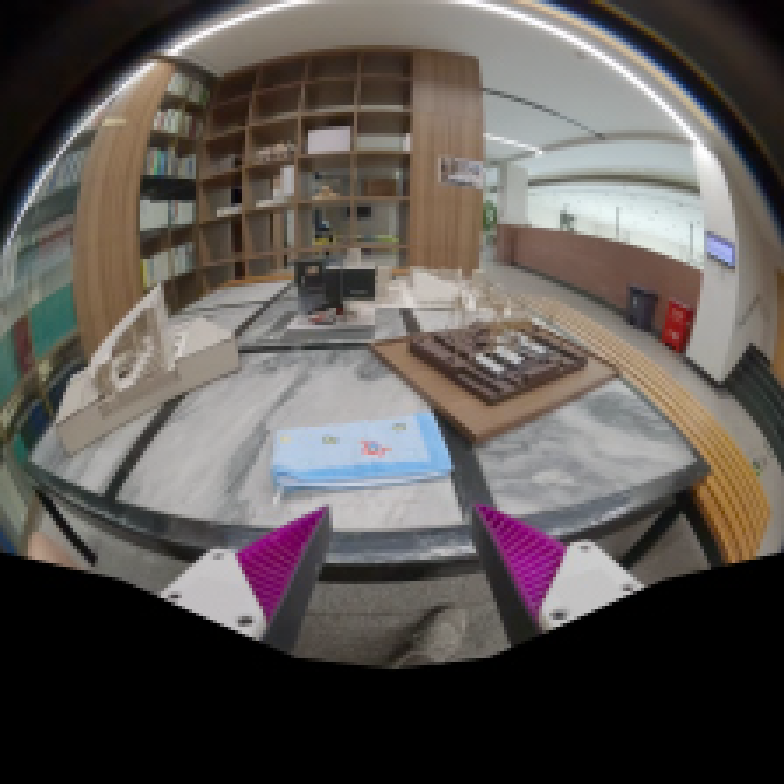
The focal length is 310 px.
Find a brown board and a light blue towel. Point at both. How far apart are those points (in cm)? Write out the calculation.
Brown board: pixel (470, 418), depth ≈ 52.9 cm
Light blue towel: pixel (404, 449), depth ≈ 44.5 cm
Gap across the image ≈ 12.7 cm
Depth gap = 52.9 - 44.5 = 8.4 cm
Distance = sqrt(gap across the image^2 + depth gap^2) = sqrt(12.7^2 + 8.4^2) = 15.2 cm
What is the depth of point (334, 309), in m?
1.039
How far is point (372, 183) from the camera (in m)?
2.769
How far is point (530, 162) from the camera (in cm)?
536.5
